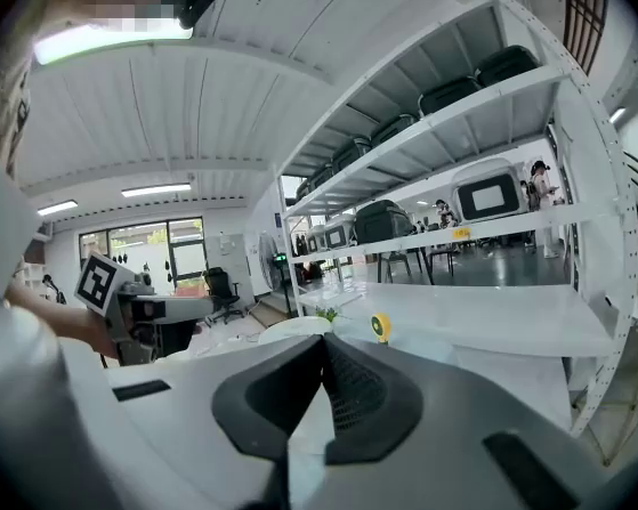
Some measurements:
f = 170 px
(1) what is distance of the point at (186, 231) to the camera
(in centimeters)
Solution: About 388.3 cm from the camera.
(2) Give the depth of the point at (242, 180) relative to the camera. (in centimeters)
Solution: 369.4 cm.
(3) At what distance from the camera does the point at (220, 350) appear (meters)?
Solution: Maybe 1.975 m.
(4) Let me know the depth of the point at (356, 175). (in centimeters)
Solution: It's roughly 96.4 cm from the lens.
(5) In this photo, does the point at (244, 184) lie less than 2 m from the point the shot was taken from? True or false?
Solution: false
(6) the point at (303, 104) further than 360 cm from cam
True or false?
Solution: false
